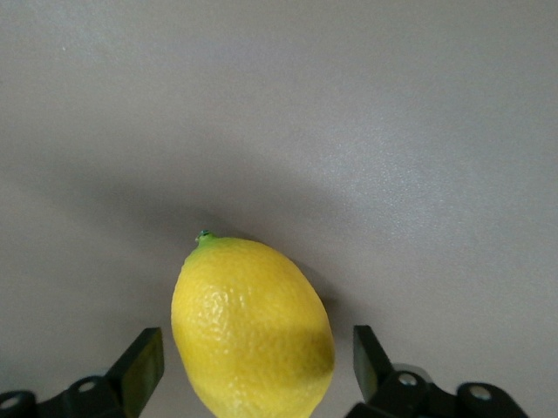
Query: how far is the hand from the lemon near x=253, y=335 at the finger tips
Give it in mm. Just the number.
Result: 42
